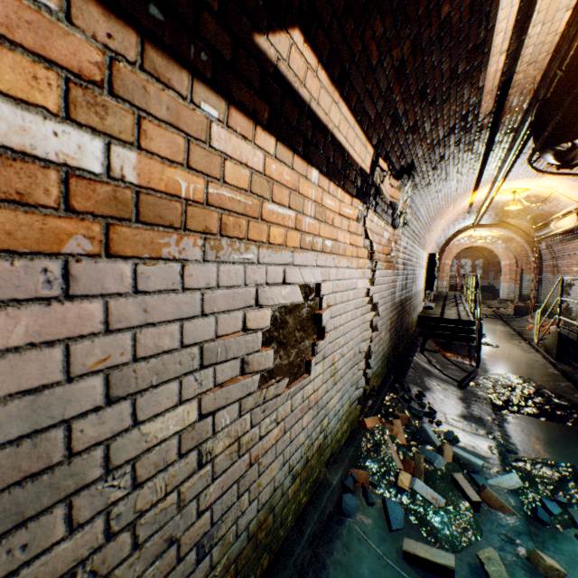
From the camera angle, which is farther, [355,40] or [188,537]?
[355,40]

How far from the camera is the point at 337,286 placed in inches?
85.0

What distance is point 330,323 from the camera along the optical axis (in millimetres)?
2109

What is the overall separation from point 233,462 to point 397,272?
159 inches

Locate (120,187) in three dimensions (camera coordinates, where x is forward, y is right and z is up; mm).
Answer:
(704, -410, 248)

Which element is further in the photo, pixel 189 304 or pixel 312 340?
pixel 312 340

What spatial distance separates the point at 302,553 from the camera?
5.44ft

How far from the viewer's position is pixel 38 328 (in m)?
0.59

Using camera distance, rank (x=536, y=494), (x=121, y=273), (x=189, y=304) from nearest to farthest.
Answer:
(x=121, y=273)
(x=189, y=304)
(x=536, y=494)

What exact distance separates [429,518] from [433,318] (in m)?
6.75

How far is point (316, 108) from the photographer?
4.88 feet

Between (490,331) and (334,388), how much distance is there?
1175 centimetres

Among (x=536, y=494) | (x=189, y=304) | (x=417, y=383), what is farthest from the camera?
(x=417, y=383)

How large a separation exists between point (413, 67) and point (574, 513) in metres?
4.30

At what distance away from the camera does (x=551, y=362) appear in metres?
7.27

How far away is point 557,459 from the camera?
3578mm

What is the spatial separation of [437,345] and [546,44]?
6048 millimetres

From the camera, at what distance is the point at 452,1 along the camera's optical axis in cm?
204

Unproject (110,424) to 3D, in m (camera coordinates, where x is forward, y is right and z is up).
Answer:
(0.74, -0.46, -0.35)

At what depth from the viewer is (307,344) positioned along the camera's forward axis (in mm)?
1761

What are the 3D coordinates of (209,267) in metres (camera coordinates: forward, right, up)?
(1.00, -0.27, 0.07)

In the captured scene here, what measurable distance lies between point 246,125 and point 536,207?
13.0 m

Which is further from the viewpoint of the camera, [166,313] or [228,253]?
[228,253]
